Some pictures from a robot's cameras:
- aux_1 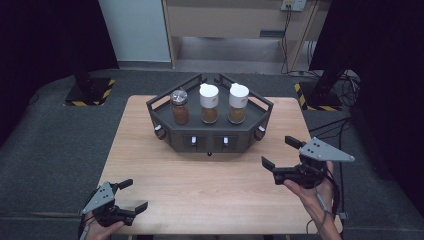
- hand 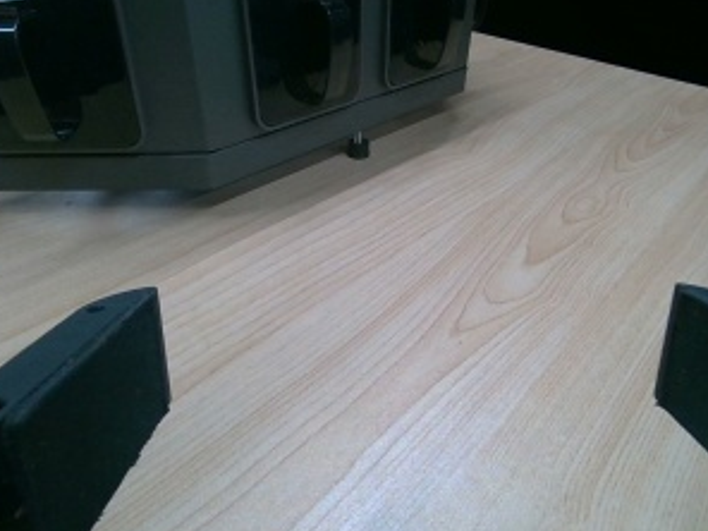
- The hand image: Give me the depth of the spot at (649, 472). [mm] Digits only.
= 187
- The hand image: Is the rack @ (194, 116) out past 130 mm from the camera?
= Yes.
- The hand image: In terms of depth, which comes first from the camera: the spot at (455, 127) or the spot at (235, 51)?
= spot at (235, 51)
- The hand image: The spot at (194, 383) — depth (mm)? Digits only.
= 207
